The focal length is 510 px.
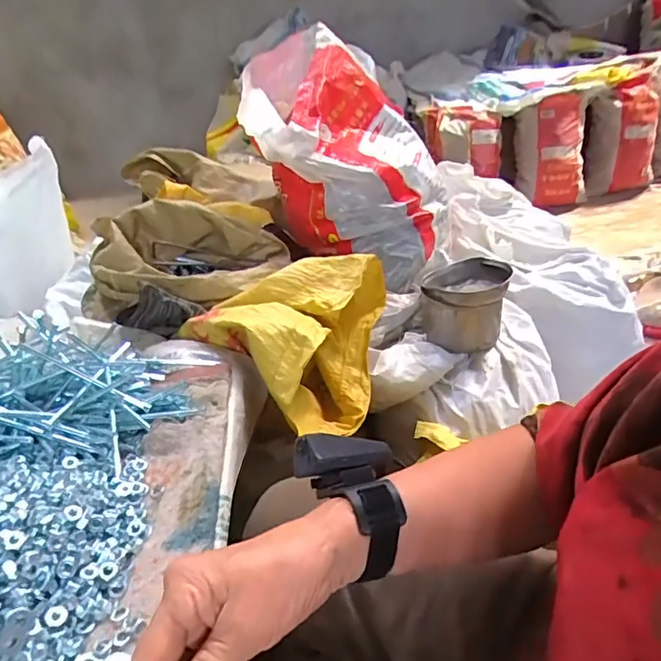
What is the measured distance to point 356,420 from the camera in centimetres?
69.6

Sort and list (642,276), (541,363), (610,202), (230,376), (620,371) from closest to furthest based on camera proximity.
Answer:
1. (620,371)
2. (230,376)
3. (541,363)
4. (642,276)
5. (610,202)

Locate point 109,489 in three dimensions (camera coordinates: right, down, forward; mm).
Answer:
(-204, 147, 471)

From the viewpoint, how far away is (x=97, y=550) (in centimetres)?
41.6

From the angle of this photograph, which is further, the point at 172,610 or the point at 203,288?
the point at 203,288

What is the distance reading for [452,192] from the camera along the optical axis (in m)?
1.34

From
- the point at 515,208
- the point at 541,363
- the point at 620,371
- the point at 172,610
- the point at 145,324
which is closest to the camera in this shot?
the point at 172,610

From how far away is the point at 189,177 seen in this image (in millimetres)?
1092

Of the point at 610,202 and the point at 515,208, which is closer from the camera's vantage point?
the point at 515,208

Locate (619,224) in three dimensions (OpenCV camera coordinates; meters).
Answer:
(1.266, -0.463, 2.231)

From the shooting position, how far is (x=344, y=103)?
91.5 centimetres

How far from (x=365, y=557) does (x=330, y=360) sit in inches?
17.45

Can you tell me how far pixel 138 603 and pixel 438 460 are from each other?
251mm

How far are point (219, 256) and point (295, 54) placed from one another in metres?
0.44

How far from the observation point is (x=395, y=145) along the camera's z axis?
3.275ft

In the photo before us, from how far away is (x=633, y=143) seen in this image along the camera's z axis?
2411mm

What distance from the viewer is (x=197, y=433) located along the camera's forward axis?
0.52 metres

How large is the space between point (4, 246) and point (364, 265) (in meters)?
0.87

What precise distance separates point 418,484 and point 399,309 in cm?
58.1

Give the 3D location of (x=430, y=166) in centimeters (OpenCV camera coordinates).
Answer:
(19.1, -31.2, 96.7)

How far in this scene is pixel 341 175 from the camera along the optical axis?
33.77 inches

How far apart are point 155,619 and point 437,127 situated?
251.6cm

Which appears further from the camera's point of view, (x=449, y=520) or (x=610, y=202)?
(x=610, y=202)
